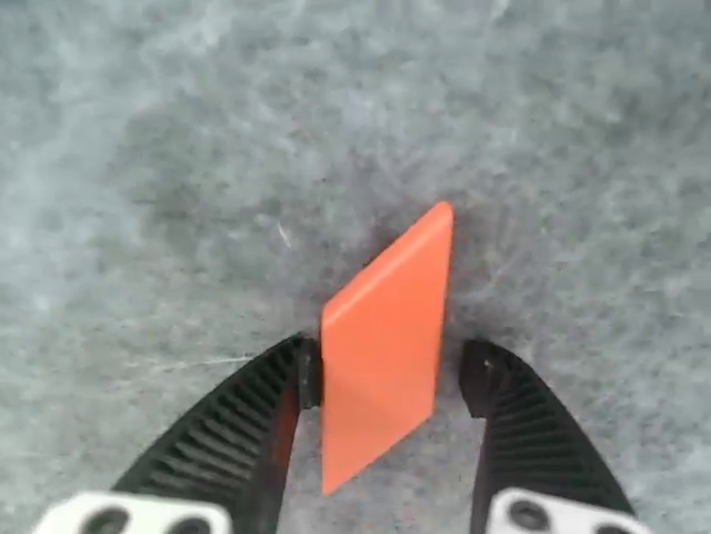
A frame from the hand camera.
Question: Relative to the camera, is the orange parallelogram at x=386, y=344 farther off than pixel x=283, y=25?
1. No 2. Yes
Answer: 2

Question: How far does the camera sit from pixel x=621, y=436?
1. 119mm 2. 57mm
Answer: 1

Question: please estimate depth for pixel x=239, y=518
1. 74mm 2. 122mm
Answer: 1

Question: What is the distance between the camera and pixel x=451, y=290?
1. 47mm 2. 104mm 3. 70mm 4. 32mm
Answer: 2

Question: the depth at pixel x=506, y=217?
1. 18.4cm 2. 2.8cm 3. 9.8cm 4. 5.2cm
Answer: 3

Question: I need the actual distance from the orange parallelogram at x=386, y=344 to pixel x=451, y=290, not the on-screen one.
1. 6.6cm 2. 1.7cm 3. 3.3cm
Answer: 2

